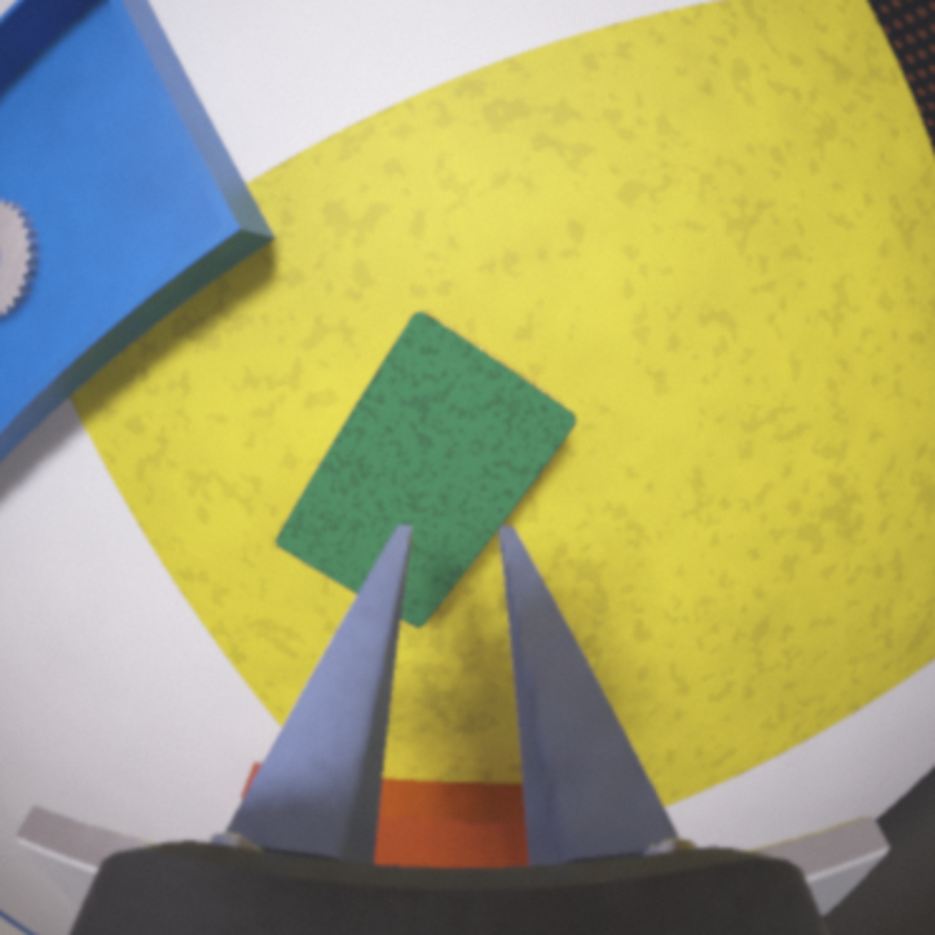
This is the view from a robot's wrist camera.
left-right and up-down from the gripper axis to the tray at x=86, y=197: Left: 15.2 cm; up: 9.8 cm
fingertips to the gear: Left: 19.0 cm; up: 7.4 cm; forward: 8.1 cm
horizontal and vertical end effector correction for pixel x=398, y=772: Left: 3.0 cm; down: 18.6 cm
the sponge left-right offset from the jaws: Left: 1.0 cm
fingertips to pixel x=483, y=207: 12.0 cm
pixel x=591, y=134 left-right offset from the jaws: Right: 4.9 cm
